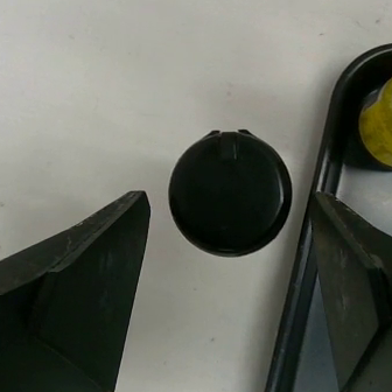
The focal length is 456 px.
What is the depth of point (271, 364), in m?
0.22
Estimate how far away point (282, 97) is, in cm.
25.8
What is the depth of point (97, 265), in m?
0.10
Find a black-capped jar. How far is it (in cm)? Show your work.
Location: (229, 193)
Endpoints: (186, 238), (274, 150)
Span in the image = sqrt((274 - 186)^2 + (238 - 150)^2) = 124 px
Actual span: about 4.0 cm
Depth = focal length * actual span / span in the image = 456 * 4.0 / 124 = 14.7 cm
